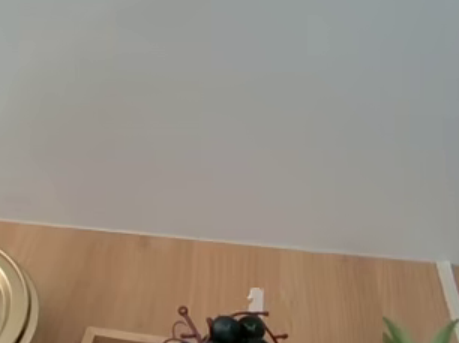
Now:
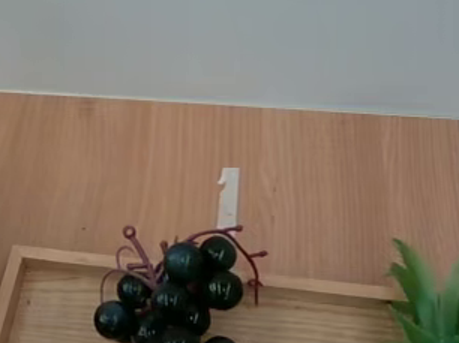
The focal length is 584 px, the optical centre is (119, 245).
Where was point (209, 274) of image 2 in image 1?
[245, 340]
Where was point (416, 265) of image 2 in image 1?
[400, 336]
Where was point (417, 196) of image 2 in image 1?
[406, 314]
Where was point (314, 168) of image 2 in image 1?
[322, 291]
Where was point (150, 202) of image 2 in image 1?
[193, 309]
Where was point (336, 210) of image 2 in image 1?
[342, 320]
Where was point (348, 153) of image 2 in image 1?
[349, 282]
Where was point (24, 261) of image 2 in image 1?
[96, 339]
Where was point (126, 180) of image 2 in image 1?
[174, 293]
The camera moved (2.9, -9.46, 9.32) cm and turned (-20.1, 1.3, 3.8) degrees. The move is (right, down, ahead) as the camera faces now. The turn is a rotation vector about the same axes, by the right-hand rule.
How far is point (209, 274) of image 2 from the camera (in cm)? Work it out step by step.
Same point in image 1: (245, 340)
Lens distortion: small
Corrected for the turn = (245, 340) rotated by (20.1, -1.3, -3.8) degrees = (231, 125)
Disparity in y = 125 - 274 = -149 px
Pixels from centre = 125 - 245 = -120 px
Depth = (focal length * move down - pixels from centre * move ahead) / disparity = (584 * (-9.46) - (-120) * 9.32) / (-149) = (-5524.64 - (-1118.4)) / (-149) = -4406.24 / (-149) = 29.6 cm
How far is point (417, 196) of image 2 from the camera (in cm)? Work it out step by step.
Same point in image 1: (406, 314)
Lens distortion: small
Corrected for the turn = (406, 314) rotated by (20.1, -1.3, -3.8) degrees = (394, 87)
Disparity in y = 87 - 196 = -109 px
Pixels from centre = 87 - 245 = -158 px
Depth = (focal length * move down - pixels from centre * move ahead) / disparity = (584 * (-9.46) - (-158) * 9.32) / (-109) = (-5524.64 - (-1472.56)) / (-109) = -4052.08 / (-109) = 37.2 cm
